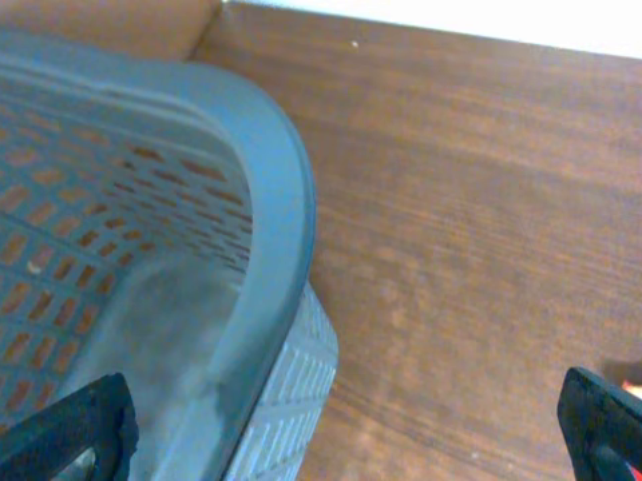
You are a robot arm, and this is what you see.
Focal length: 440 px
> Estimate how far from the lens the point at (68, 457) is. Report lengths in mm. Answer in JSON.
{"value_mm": 80}
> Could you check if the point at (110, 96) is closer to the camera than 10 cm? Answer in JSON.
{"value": false}
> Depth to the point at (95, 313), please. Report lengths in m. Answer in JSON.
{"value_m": 0.42}
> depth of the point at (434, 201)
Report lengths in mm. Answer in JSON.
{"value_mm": 417}
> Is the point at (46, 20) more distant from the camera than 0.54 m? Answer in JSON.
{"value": false}
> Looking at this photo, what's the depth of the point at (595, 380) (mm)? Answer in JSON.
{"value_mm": 80}
